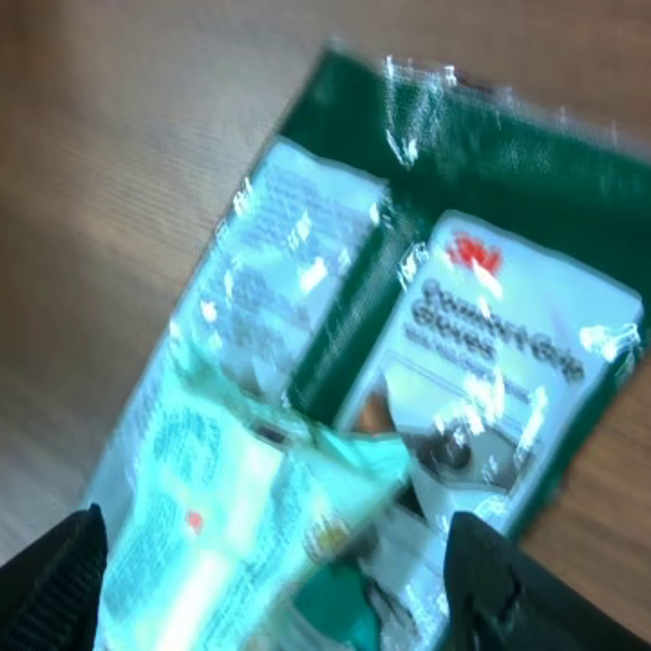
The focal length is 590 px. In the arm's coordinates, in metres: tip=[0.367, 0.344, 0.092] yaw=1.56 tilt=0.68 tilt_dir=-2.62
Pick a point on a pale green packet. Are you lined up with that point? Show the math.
Pale green packet: at (254, 503)
Going straight down, the gripper lands at: (367, 489)
Offset right in the image ≈ -0.030 m
Offset up in the image ≈ -0.004 m
Image right, in the arm's axes = (cos(yaw), sin(yaw)) = (cos(1.56), sin(1.56)) = (0.011, 1.000)
Image up, in the arm's axes = (-sin(yaw), cos(yaw)) = (-1.000, 0.011)
Move = offset right × image right + offset up × image up = -0.030 × (0.011, 1.000) + (-0.004) × (-1.000, 0.011) = (0.004, -0.030) m
New position = tip + move = (0.367, 0.344) + (0.004, -0.030) = (0.371, 0.314) m
Distance to move = √(0.004² + (-0.030)²) = 0.030 m
Lined up (within 0.02 m)? 0.030 ≥ 0.02, so no
